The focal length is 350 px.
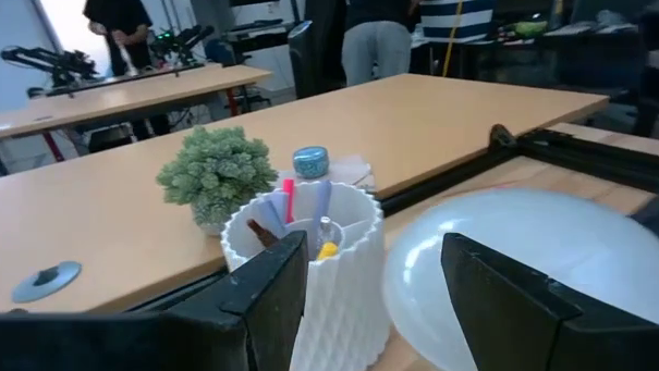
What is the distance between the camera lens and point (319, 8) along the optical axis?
3.289 m

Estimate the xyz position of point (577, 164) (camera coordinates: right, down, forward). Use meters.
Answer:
(0.363, -0.030, 0.503)

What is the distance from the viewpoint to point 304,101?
45.87 inches

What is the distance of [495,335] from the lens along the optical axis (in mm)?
75

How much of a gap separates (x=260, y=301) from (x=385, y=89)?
116.8 cm

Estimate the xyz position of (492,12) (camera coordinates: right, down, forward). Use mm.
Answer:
(914, -968, 1941)

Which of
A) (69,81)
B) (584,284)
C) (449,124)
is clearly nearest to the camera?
(584,284)

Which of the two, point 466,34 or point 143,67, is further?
point 143,67

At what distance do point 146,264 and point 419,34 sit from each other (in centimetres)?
226.4

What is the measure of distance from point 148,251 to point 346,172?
32.4cm

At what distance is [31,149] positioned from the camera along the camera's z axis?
2193 millimetres

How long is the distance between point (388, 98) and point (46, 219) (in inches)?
34.01

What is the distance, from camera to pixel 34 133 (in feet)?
5.655

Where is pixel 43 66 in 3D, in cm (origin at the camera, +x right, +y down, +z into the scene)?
(-211.2, -87.6, 262.2)

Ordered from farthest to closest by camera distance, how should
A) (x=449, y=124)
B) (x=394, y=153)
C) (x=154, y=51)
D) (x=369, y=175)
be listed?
(x=154, y=51) → (x=449, y=124) → (x=394, y=153) → (x=369, y=175)

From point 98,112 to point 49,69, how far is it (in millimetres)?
1292

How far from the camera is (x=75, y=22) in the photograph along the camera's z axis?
336.0 centimetres

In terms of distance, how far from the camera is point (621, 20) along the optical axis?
1584 millimetres

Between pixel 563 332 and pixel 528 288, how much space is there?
1.3cm

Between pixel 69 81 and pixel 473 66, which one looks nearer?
pixel 473 66

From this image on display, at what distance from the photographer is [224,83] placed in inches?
81.02

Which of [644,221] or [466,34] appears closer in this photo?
[644,221]

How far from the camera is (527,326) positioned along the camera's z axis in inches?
2.49
